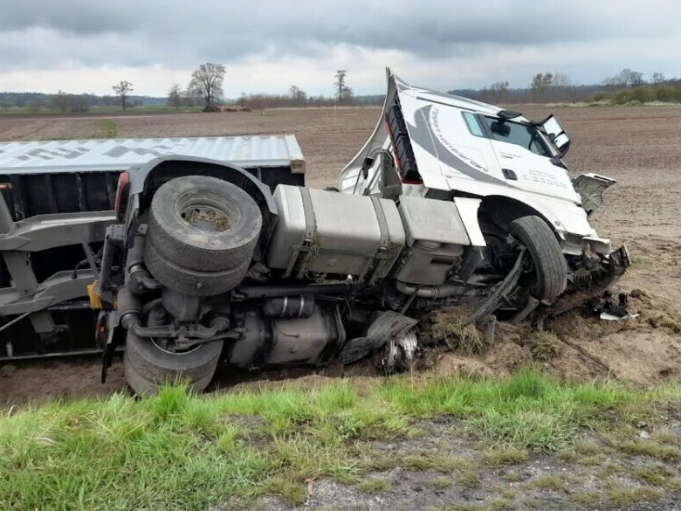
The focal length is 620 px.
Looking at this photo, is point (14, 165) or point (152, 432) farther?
point (14, 165)

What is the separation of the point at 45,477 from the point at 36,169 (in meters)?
4.26

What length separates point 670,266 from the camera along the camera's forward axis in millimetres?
8679

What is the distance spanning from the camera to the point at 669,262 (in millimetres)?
8869

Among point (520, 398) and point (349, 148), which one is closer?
point (520, 398)

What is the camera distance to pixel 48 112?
67.7 m

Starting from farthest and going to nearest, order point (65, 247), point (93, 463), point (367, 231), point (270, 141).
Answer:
point (270, 141), point (65, 247), point (367, 231), point (93, 463)

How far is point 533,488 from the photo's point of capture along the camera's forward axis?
2.83m

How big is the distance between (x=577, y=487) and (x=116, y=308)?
12.0 ft

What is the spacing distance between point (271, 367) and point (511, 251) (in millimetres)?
2593

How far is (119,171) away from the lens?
6.35 metres

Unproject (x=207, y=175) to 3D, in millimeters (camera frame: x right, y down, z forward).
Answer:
(-1072, -651, 5003)

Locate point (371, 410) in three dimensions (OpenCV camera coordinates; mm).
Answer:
(180, 889, 3592)

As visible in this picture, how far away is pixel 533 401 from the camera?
3676mm

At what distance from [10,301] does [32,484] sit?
3193 millimetres

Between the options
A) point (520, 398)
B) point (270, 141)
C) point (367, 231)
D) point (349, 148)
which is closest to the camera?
point (520, 398)

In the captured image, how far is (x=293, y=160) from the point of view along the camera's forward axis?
658 cm

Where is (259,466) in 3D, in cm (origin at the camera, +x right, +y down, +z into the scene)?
(-38, 99, 296)

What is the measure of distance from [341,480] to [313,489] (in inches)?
5.5

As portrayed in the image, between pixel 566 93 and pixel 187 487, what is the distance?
8242 cm

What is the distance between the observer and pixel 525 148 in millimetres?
7229

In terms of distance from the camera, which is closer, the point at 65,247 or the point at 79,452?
the point at 79,452

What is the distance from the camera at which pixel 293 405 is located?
3.59m
